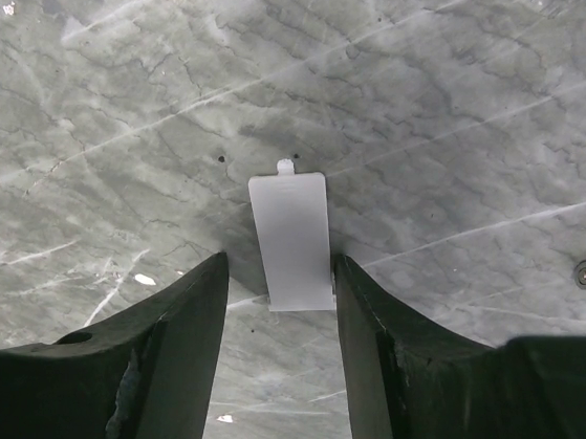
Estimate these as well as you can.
Input: What's the depth to the spot at (127, 200)? Use m. Just the number.
Output: 0.138
Input: What's the z-distance of the spot at (561, 8) from the camera? Use m. Just the number.
Output: 0.097
Input: I'm trying to figure out how much farther back the spot at (456, 237) is than the spot at (274, 124). Any idea? Use m. Just the number.
Output: 0.022
Input: Depth reading at the spot at (493, 44)? Use m. Just the number.
Output: 0.102
Input: Check which of the spot at (326, 216) and the spot at (274, 297) is farther from the camera.
Output: spot at (274, 297)
Input: Please estimate how far the spot at (326, 216) lies from the spot at (274, 124). Use m. Just the number.
Output: 0.036
